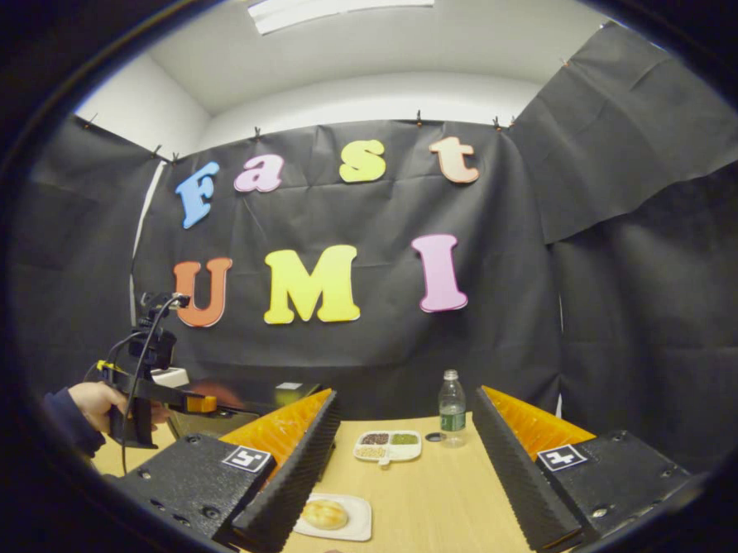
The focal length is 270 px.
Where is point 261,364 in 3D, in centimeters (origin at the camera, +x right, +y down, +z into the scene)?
(-41.2, 36.1, 88.1)

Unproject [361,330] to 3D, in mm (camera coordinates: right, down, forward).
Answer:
(-27, 210, 895)

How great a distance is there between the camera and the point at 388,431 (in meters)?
0.637

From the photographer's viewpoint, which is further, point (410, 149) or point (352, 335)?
point (410, 149)

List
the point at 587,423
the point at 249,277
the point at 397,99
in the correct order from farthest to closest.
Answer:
the point at 397,99 → the point at 249,277 → the point at 587,423

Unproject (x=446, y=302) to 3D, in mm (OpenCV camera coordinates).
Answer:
(262, 98, 866)

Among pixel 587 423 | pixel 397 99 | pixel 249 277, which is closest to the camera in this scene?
pixel 587 423

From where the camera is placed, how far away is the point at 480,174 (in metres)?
0.999

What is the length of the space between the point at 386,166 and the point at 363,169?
0.101m

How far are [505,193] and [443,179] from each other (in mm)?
282

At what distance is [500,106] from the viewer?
4.070ft

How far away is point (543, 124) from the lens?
0.747 m

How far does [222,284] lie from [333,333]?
20.24 inches

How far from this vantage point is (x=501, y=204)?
0.962 meters

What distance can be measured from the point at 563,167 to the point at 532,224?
1.034 ft

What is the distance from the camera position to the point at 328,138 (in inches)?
43.28

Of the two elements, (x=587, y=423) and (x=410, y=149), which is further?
(x=410, y=149)

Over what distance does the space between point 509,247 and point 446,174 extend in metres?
0.440

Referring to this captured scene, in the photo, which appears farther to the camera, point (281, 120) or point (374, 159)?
point (281, 120)

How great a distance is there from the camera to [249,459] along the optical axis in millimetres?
65

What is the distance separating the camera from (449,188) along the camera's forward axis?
3.284ft

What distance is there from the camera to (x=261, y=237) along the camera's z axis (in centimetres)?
99.5

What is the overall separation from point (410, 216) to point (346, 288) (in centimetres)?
39.4
